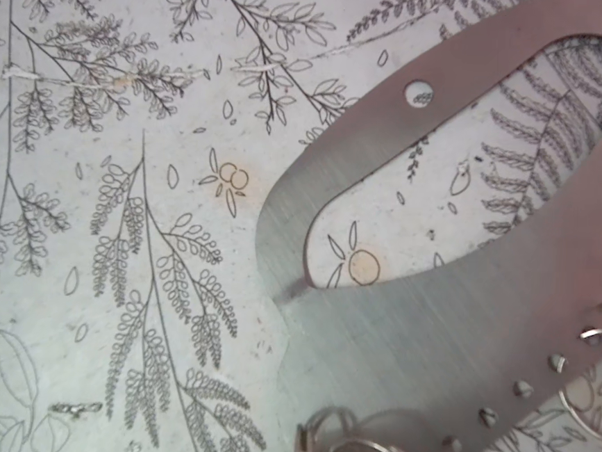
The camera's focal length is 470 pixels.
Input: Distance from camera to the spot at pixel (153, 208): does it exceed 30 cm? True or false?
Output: false
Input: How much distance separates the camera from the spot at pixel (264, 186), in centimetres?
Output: 12.7 cm
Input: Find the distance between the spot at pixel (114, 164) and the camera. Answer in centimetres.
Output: 13.2 cm
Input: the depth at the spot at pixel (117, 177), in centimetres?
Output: 13.1 cm
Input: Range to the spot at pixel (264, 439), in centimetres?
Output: 11.1 cm
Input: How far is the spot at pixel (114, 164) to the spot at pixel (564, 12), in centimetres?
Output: 13.3 cm
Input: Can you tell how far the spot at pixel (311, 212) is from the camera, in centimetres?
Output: 12.4 cm
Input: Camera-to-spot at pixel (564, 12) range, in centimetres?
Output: 13.2 cm
